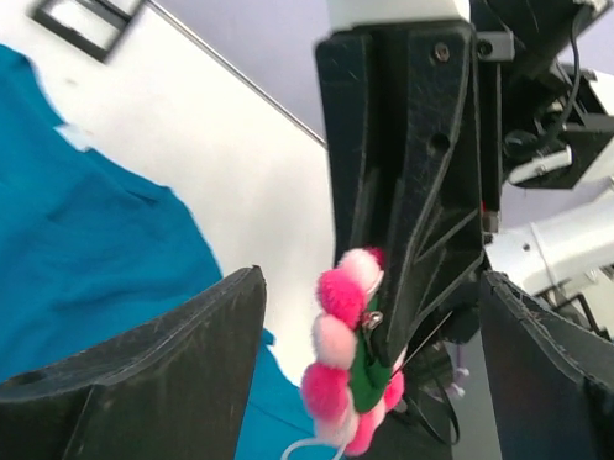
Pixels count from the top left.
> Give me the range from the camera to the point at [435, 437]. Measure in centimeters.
Its depth is about 53.1cm.
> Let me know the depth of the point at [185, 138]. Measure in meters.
Depth: 0.548m.
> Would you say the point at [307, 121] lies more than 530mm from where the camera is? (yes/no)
Yes.
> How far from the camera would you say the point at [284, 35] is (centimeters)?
About 68.4cm from the camera.
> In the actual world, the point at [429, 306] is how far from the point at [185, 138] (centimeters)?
The distance is about 39.8cm.
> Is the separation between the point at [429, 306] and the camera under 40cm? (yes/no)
Yes.
